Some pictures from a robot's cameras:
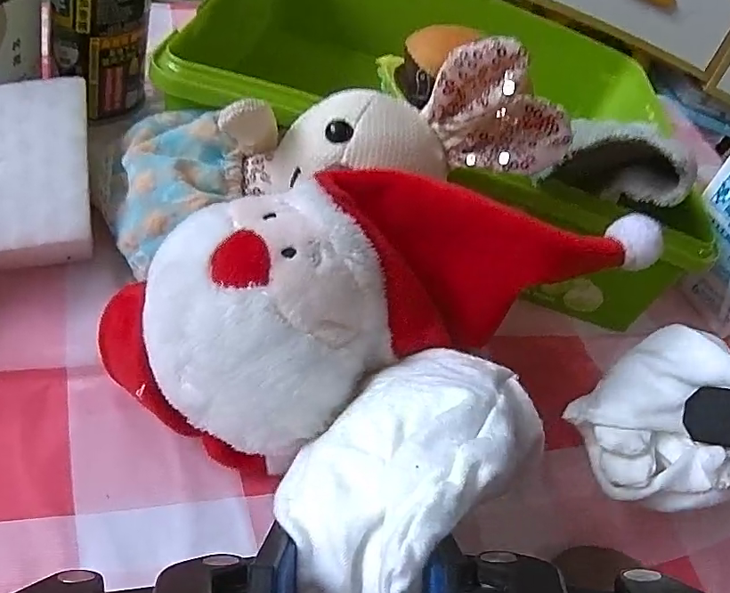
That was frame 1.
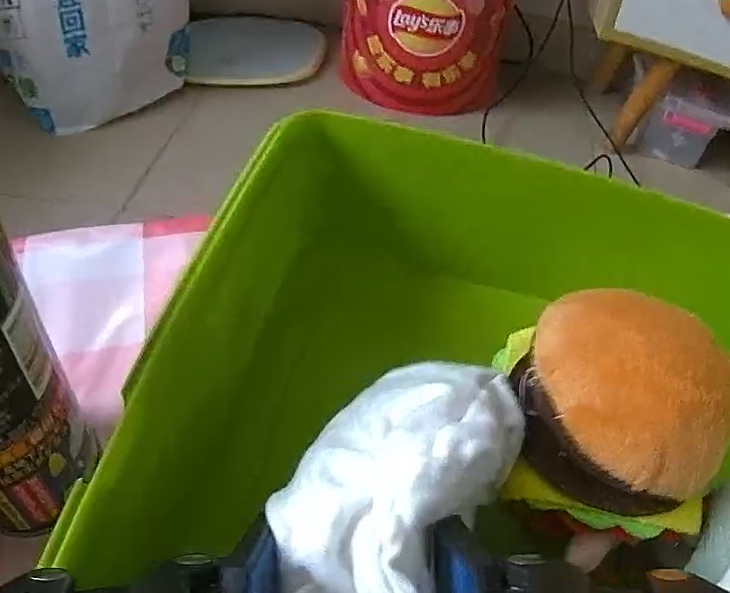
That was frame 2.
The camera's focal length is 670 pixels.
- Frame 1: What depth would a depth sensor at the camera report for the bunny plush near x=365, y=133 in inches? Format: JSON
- {"answer_in": 8.1}
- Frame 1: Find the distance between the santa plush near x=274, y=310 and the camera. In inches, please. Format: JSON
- {"answer_in": 6.4}
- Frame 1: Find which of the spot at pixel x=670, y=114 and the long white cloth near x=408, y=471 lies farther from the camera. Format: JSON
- {"answer": "spot at pixel x=670, y=114"}
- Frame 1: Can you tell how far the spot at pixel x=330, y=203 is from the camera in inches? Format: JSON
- {"answer_in": 7.1}
